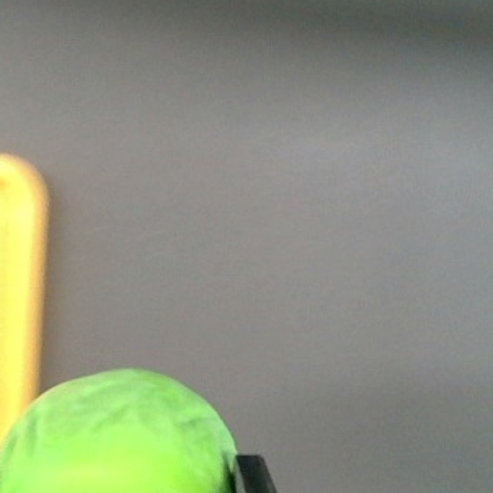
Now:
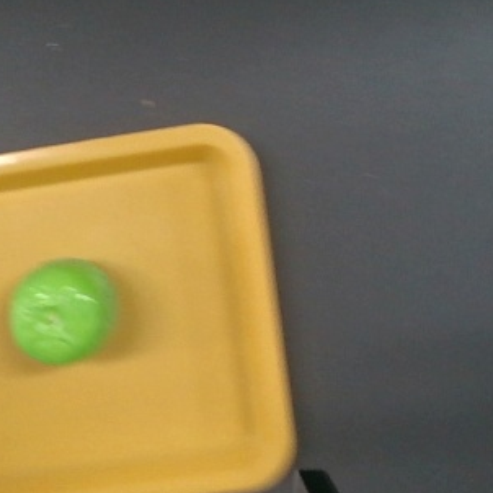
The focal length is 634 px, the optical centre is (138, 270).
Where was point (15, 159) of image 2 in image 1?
out of view
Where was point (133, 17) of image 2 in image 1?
out of view
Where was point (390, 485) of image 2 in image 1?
out of view
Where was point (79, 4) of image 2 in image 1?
out of view
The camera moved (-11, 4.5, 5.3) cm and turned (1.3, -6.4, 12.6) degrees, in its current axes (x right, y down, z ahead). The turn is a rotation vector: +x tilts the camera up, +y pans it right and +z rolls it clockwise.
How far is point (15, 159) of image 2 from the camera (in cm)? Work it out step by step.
Same point in image 1: out of view, so can't triangulate
Depth ≈ 43.9 cm
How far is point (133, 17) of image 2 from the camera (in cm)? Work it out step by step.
Same point in image 1: out of view, so can't triangulate
Depth ≈ 45.6 cm
